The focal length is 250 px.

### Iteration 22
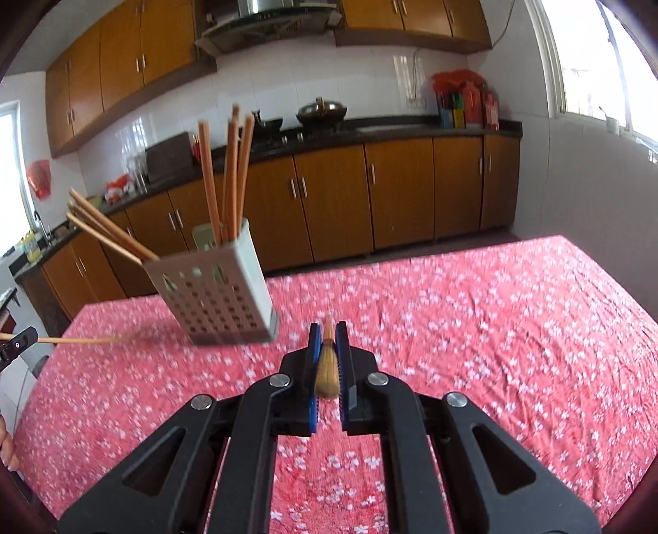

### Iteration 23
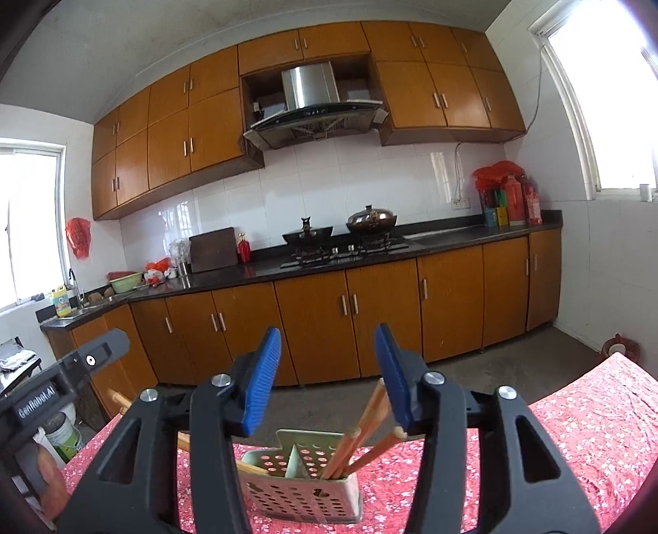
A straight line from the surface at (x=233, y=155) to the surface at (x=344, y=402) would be 163.7 centimeters long.
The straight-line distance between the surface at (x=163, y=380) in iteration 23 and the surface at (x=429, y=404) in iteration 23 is 213.7 centimeters.
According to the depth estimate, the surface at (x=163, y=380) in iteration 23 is 152.8 centimeters from the camera.
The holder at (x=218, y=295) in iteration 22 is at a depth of 26.8 centimeters.
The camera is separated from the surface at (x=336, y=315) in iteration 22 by 33.9 centimeters.
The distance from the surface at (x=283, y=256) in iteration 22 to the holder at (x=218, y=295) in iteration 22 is 130.8 centimeters.
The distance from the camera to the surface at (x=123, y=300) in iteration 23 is 136.5 centimeters.
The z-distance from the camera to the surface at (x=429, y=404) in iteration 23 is 7.1 centimeters.
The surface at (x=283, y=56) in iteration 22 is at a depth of 134.8 centimeters.
